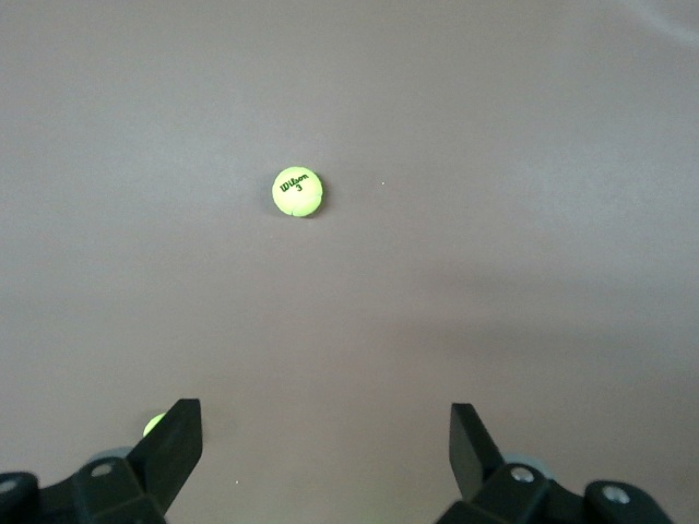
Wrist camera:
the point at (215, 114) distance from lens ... 0.609 m
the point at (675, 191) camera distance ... 0.620 m
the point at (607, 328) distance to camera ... 0.645 m
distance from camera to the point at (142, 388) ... 0.660 m
